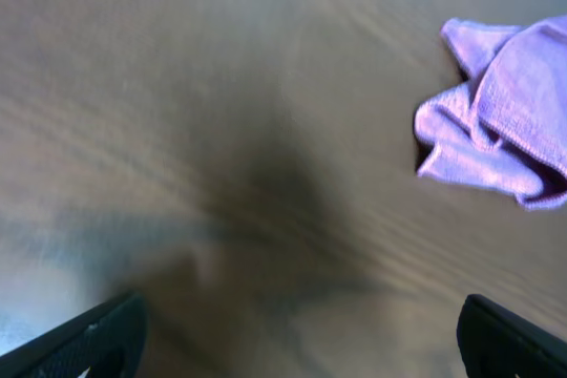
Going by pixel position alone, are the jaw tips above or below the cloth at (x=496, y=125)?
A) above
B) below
B)
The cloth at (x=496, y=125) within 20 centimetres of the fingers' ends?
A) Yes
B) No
B)
